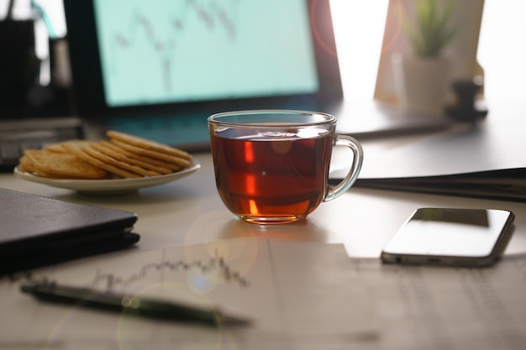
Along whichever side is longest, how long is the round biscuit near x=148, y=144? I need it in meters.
About 0.069 metres
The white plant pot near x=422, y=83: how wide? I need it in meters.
About 0.079 metres
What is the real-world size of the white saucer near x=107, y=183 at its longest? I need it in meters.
About 0.139 metres
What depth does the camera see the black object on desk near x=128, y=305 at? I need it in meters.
About 0.559 metres
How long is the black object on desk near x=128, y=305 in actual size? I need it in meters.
About 0.129 metres
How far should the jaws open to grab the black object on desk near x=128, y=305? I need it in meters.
About 0.011 metres
